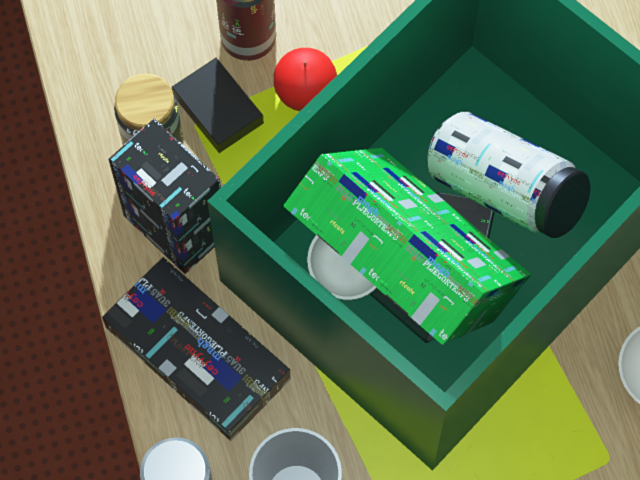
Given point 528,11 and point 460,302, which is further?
point 528,11

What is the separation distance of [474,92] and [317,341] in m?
0.369

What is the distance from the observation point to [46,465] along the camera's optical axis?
2799 mm

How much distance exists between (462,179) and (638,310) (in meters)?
0.266

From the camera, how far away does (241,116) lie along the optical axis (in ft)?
6.437

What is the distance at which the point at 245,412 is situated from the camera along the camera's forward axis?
1830mm

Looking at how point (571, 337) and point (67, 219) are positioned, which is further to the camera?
point (67, 219)

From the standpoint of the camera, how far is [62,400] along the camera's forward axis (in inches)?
111.69

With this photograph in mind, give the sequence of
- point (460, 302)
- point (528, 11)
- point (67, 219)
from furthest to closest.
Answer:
1. point (67, 219)
2. point (528, 11)
3. point (460, 302)

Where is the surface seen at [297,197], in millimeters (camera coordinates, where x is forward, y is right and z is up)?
(1684, -21, 39)

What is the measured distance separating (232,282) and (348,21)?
346mm

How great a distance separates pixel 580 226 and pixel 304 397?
34.8 centimetres

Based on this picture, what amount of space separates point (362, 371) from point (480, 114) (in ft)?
1.226

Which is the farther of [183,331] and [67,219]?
[67,219]

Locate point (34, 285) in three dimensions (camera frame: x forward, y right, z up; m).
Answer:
(2.906, -0.455, -0.073)

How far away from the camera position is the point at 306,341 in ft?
6.015

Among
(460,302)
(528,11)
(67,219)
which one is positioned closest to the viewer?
(460,302)

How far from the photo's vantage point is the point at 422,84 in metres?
1.965

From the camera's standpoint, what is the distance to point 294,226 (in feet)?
6.357

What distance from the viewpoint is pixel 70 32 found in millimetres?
2027

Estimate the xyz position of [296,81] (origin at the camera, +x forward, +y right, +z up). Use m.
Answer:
(1.936, -0.025, 0.168)

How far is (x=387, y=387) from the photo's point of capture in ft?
5.677

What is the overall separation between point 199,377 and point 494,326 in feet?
1.024
